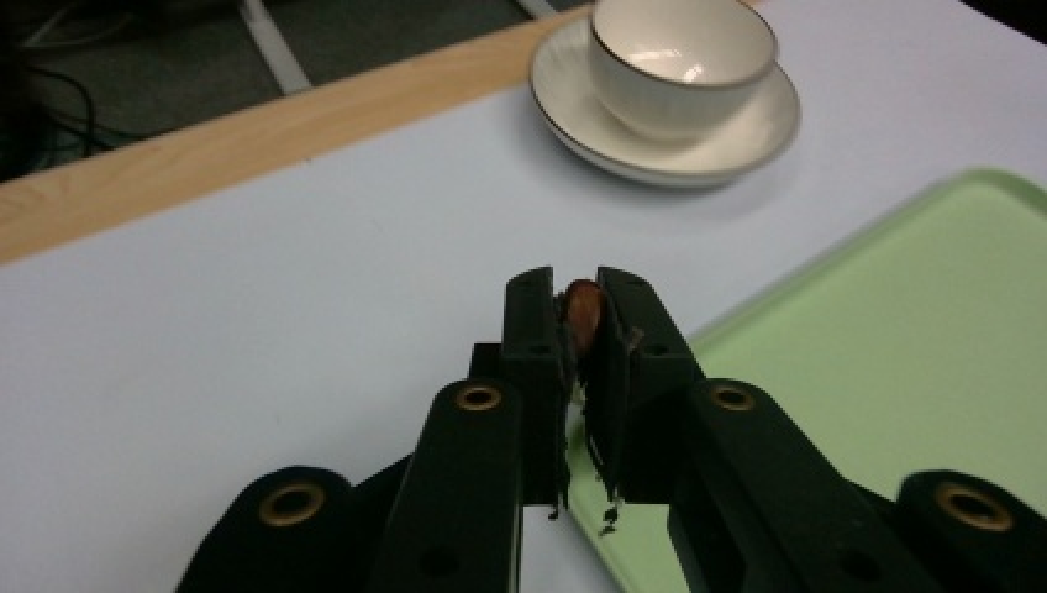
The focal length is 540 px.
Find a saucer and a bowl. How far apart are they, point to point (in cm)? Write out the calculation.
Saucer: at (702, 166), depth ~ 34.6 cm
Bowl: at (682, 53), depth ~ 36.6 cm
Difference in the image plane ~ 8.3 cm
Depth difference = 36.6 - 34.6 = 2.0 cm
Total distance = sqrt(difference in the image plane**2 + depth difference**2) = sqrt(8.3**2 + 2.0**2) = 8.5 cm
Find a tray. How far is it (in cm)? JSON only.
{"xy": [892, 342], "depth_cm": 28.9}
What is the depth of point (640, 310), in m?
0.092
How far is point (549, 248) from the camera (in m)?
0.315
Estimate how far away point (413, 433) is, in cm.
25.0
